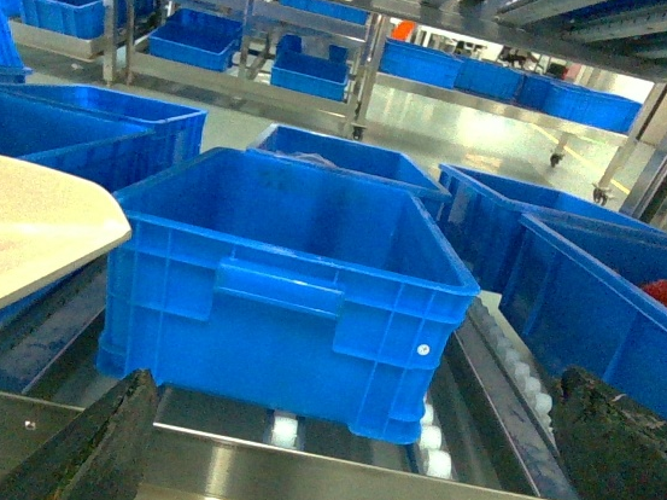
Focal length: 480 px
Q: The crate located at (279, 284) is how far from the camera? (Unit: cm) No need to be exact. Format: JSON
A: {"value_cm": 37}
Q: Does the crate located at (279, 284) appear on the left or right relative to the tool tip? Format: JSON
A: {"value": "left"}
